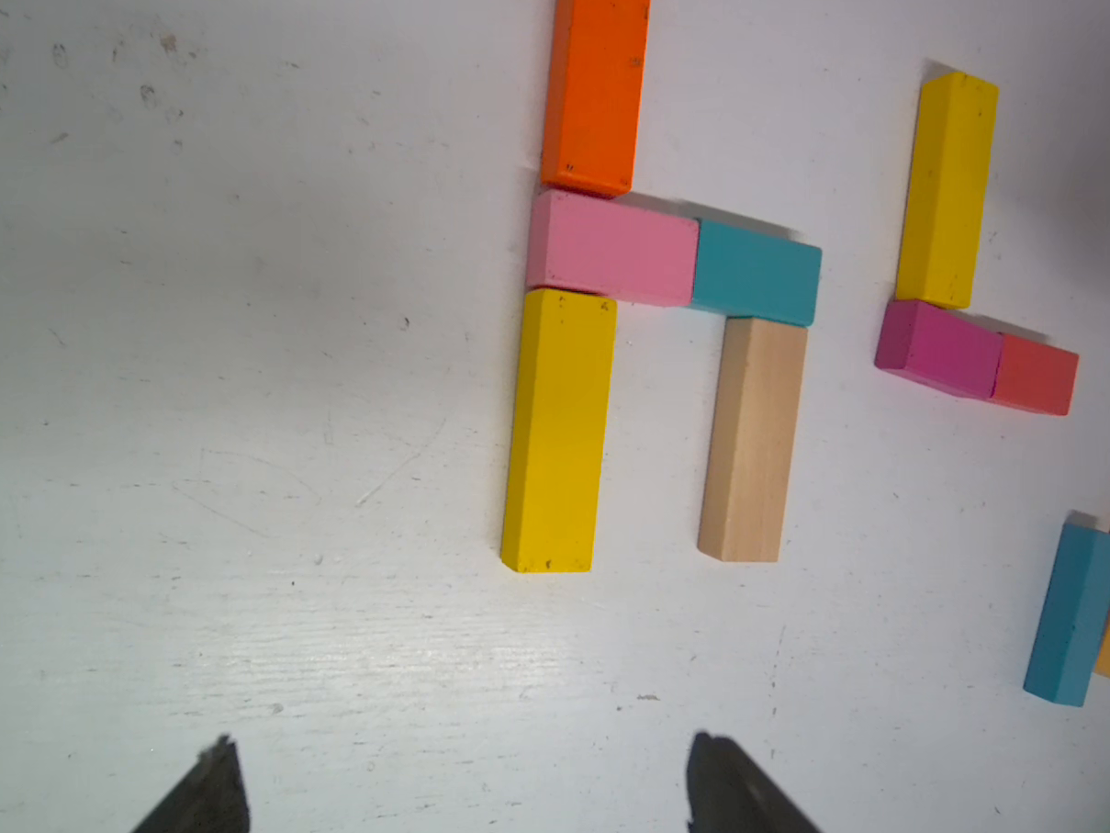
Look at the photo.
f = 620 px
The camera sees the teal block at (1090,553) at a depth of 0.317 metres.
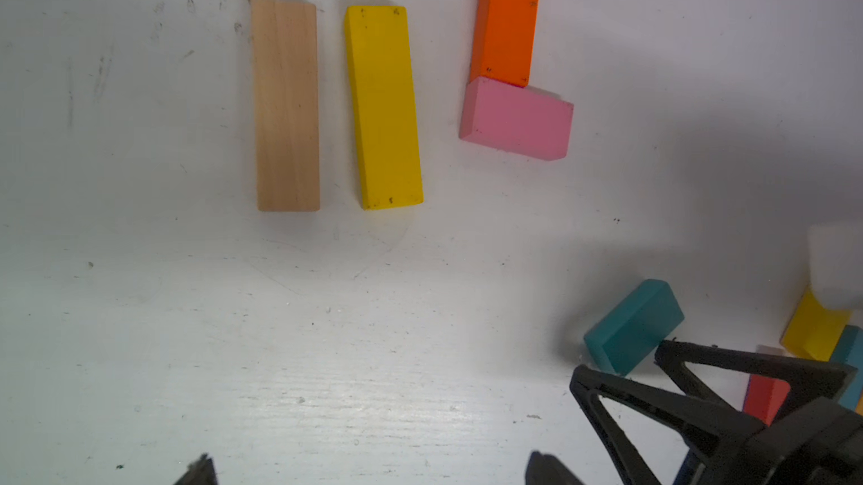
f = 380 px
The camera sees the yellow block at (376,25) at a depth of 0.180 metres.
